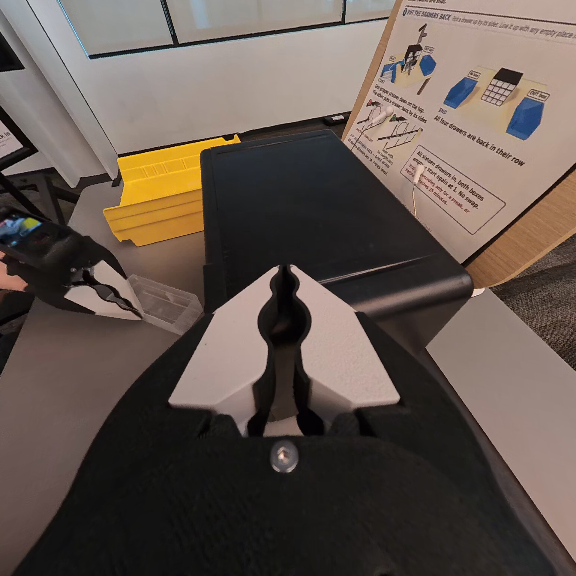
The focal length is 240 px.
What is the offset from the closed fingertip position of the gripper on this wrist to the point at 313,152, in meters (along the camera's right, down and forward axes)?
(0.029, -0.133, 0.106)

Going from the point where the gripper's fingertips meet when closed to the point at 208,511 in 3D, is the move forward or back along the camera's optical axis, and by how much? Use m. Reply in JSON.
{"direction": "back", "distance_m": 0.110}

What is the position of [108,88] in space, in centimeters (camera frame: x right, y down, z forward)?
(-155.7, -172.9, 209.3)

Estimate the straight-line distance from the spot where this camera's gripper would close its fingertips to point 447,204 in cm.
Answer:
20.5

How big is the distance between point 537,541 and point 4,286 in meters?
0.61

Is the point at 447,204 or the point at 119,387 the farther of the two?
the point at 119,387

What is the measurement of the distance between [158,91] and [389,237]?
9.708 ft

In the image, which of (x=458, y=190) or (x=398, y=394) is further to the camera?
(x=458, y=190)

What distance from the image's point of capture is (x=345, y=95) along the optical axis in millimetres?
2659

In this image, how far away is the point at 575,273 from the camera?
1.24 m

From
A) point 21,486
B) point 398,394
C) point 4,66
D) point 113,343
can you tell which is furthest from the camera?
point 4,66

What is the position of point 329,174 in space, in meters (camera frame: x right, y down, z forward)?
(0.040, -0.108, 0.230)

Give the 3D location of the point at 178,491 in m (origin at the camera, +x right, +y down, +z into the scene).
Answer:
(-0.021, 0.038, 0.045)

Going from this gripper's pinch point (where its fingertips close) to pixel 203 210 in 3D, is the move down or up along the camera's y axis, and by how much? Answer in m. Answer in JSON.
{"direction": "up", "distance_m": 0.054}

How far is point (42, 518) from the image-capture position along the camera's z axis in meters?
0.25

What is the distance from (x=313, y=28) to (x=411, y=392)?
127.37 inches

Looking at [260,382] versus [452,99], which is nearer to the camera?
[260,382]

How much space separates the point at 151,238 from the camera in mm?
505

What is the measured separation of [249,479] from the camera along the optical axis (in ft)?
0.15

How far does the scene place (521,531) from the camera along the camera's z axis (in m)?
0.04

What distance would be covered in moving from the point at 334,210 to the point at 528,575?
19.1 cm

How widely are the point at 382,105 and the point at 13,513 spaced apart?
0.65 metres

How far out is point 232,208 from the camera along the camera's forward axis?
0.20 metres

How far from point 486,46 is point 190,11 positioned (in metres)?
2.84

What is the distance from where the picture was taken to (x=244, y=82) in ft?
7.64

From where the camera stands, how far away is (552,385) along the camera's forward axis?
0.984 feet

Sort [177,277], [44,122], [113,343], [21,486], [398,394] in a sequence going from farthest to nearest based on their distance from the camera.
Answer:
1. [44,122]
2. [177,277]
3. [113,343]
4. [21,486]
5. [398,394]
